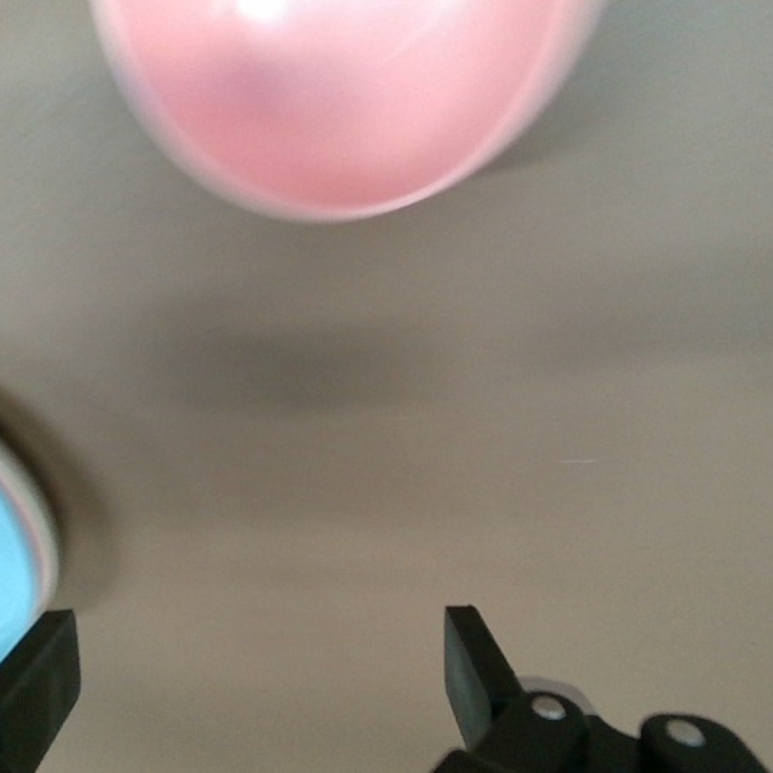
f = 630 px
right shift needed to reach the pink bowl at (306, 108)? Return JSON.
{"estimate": true}
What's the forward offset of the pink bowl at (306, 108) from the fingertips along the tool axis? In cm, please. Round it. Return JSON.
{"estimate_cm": 8}
